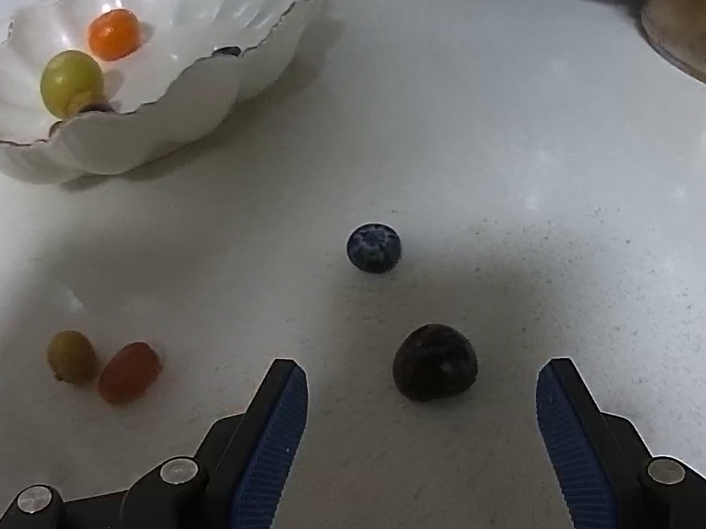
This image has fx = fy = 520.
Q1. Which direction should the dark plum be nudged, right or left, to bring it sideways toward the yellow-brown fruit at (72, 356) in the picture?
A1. left

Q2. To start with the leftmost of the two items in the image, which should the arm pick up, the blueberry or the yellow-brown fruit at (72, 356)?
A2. the yellow-brown fruit

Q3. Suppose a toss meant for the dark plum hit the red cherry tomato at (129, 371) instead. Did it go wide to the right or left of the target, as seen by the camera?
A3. left

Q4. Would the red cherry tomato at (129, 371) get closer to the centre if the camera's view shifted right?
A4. no

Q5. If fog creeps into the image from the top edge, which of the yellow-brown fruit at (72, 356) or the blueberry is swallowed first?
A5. the blueberry

